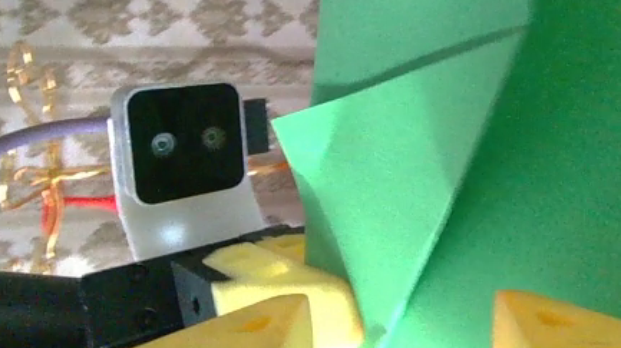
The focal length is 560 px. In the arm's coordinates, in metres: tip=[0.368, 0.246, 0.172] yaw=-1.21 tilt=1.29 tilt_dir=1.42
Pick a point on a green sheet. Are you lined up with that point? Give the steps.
Green sheet: at (466, 155)
Going straight down, the gripper lands at: (546, 299)
Offset right in the picture ≈ -0.008 m
Offset up in the picture ≈ 0.027 m
Picture right, in the arm's axes = (cos(yaw), sin(yaw)) = (cos(-1.21), sin(-1.21)) = (0.353, -0.936)
Picture up, in the arm's axes = (-sin(yaw), cos(yaw)) = (0.936, 0.353)
Move = offset right × picture right + offset up × picture up = -0.008 × (0.353, -0.936) + 0.027 × (0.936, 0.353) = (0.022, 0.017) m
Target = tip + move = (0.368, 0.246) + (0.022, 0.017) = (0.390, 0.263) m
Distance to move = √(0.022² + 0.017²) = 0.028 m
Lined up (within 0.02 m)? 0.028 ≥ 0.02, so no
